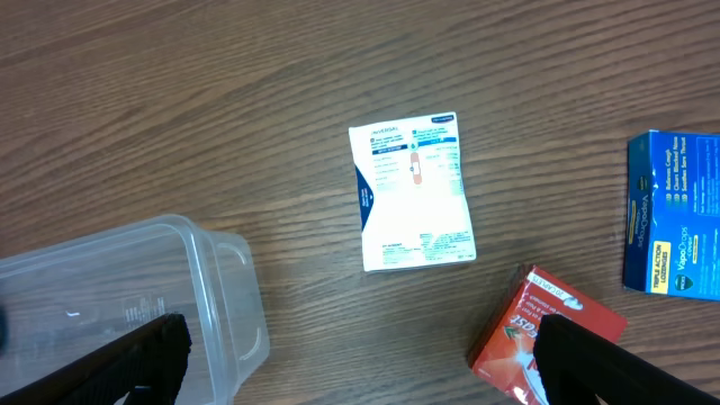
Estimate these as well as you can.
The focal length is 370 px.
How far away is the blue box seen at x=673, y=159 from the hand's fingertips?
27.5 cm
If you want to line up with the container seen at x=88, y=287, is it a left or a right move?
Left
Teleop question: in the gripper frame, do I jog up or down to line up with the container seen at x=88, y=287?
Down
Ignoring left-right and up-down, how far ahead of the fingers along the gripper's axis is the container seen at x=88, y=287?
20.1 cm
